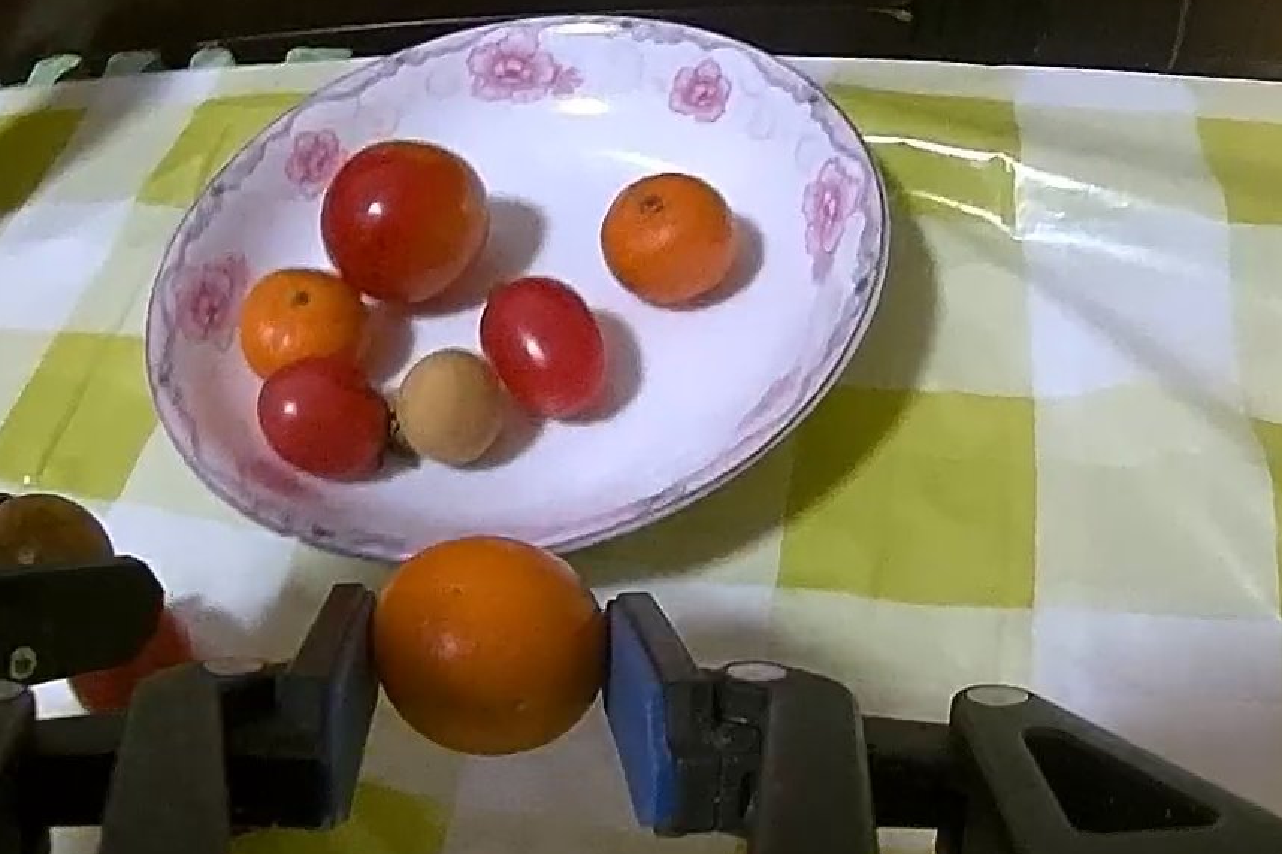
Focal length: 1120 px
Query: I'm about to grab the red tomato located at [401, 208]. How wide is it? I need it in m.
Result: 0.042
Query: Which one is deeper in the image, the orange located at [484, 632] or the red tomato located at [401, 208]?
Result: red tomato
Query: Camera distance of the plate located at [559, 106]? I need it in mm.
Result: 327
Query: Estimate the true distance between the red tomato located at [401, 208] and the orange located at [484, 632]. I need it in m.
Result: 0.160
